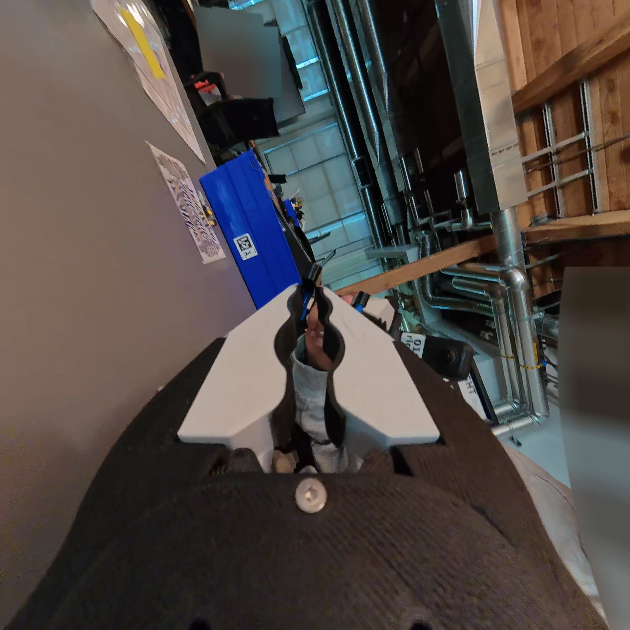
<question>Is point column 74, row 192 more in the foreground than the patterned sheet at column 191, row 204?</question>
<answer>Yes.</answer>
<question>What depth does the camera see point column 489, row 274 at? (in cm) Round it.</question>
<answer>The depth is 261 cm.</answer>
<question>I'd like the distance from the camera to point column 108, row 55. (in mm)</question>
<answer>Depth: 285 mm.</answer>
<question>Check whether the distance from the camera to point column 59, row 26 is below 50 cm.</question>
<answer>Yes.</answer>
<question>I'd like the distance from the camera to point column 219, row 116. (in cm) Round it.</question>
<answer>Around 203 cm.</answer>
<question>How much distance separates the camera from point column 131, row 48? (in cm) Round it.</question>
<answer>36 cm, roughly.</answer>
